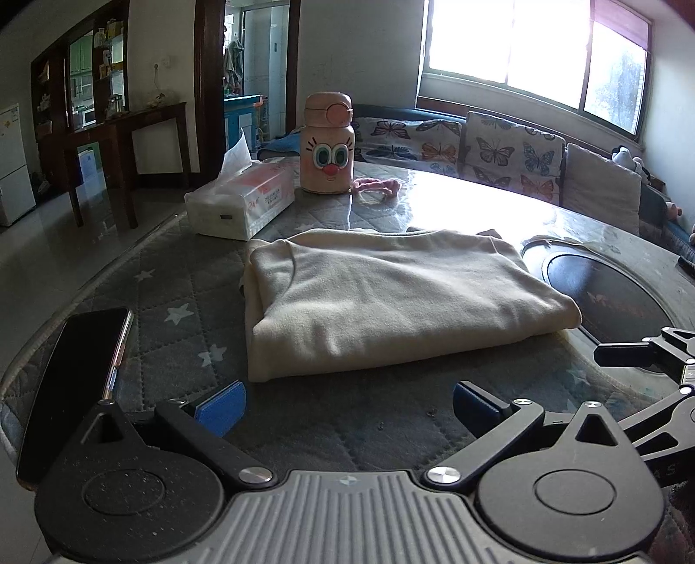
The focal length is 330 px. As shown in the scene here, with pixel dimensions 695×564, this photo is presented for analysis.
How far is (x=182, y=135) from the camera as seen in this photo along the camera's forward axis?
2.059m

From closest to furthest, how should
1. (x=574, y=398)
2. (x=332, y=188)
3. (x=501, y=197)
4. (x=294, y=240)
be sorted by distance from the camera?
(x=574, y=398) < (x=294, y=240) < (x=332, y=188) < (x=501, y=197)

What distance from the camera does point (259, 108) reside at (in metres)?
3.104

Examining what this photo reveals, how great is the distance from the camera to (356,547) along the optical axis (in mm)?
42

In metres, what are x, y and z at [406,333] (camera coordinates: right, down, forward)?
(0.036, 0.019, 0.204)

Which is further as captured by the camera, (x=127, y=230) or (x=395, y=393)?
(x=127, y=230)

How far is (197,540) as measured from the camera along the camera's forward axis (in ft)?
0.127

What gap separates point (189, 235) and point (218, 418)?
0.300 metres

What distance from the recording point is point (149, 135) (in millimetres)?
2092

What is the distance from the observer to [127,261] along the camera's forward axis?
11.63 inches

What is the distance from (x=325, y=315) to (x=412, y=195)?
13.43 inches

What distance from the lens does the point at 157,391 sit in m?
0.179

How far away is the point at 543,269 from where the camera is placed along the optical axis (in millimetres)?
341

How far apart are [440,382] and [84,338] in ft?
0.891

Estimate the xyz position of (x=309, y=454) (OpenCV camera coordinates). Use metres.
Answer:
(-0.022, 0.081, 0.160)

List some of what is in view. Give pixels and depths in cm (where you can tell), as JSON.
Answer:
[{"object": "phone", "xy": [74, 386]}, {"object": "pink face bottle", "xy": [328, 145], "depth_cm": 40.2}, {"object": "quilted star-pattern counter", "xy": [183, 278], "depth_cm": 27.6}, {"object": "tissue pack", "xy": [241, 202], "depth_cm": 30.2}, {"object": "cream garment", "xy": [391, 300], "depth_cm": 23.0}]

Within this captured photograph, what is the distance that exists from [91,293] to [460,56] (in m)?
2.848

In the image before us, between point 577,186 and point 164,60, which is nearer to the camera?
point 577,186
